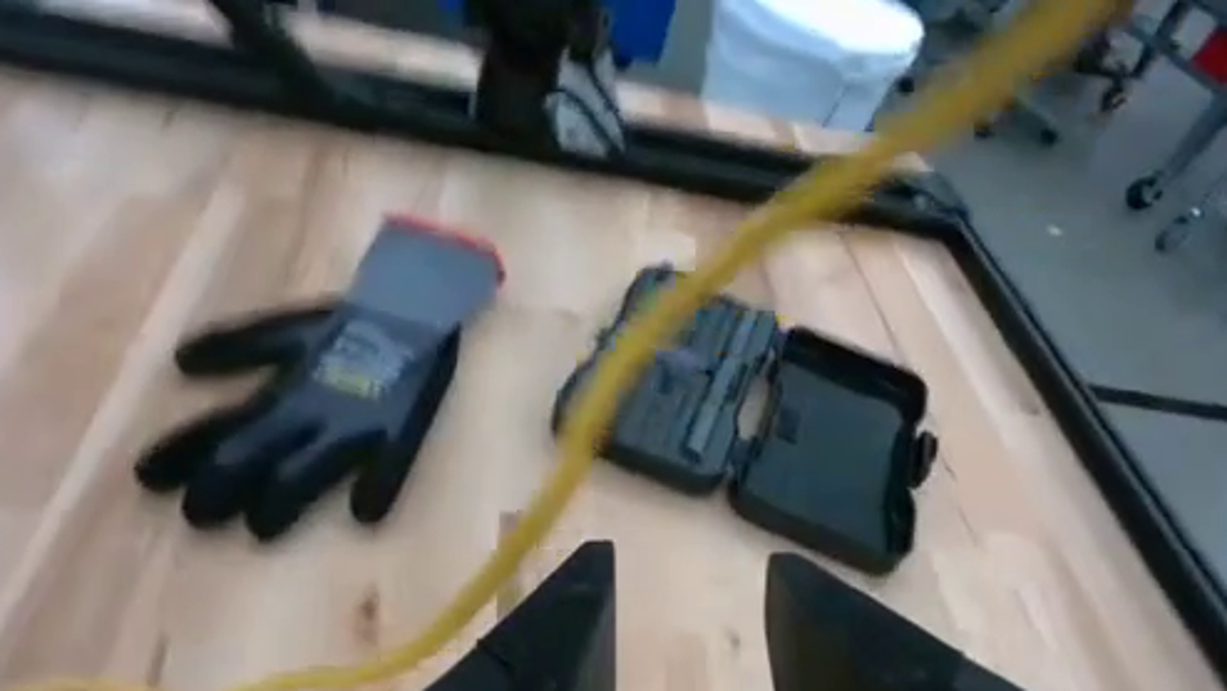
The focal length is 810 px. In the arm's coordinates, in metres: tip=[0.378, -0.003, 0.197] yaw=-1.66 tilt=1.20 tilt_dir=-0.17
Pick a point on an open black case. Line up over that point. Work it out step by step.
Open black case: at (778, 428)
Where the gripper would land: below the picture
Offset right in the picture ≈ 0.116 m
Offset up in the picture ≈ 0.265 m
Picture right, in the arm's axes = (cos(yaw), sin(yaw)) = (cos(-1.66), sin(-1.66)) = (-0.089, -0.996)
Picture up, in the arm's axes = (-sin(yaw), cos(yaw)) = (0.996, -0.089)
Move = offset right × picture right + offset up × picture up = 0.116 × (-0.089, -0.996) + 0.265 × (0.996, -0.089) = (0.254, -0.139) m
Target = tip + move = (0.378, -0.003) + (0.254, -0.139) = (0.632, -0.142) m
Distance to move = √(0.254² + (-0.139)²) = 0.290 m
Lined up before moving (within 0.02 m)? 0.290 ≥ 0.02, so no
